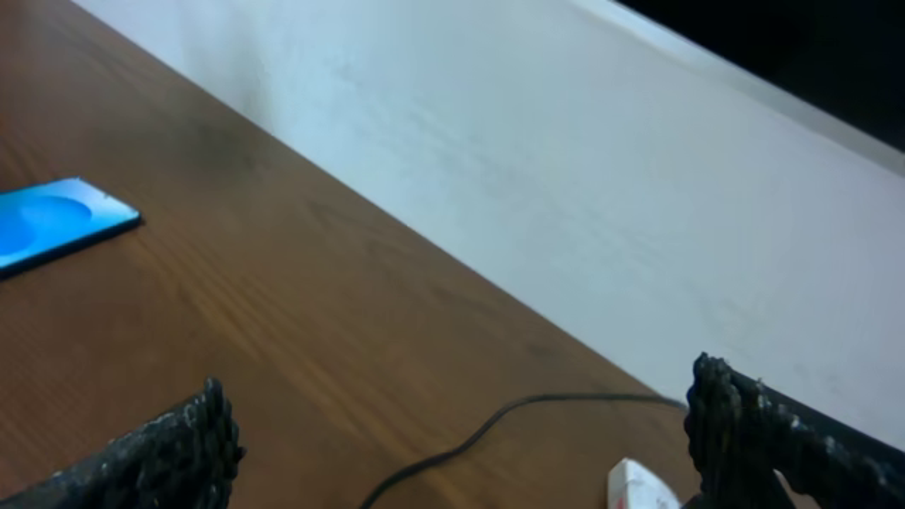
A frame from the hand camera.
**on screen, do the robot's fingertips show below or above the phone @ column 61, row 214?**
below

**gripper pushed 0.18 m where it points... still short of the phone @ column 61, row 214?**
yep

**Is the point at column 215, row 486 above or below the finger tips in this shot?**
below

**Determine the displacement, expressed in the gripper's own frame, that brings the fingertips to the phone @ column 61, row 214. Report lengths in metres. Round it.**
left 0.31 m / down 0.05 m / forward 0.27 m

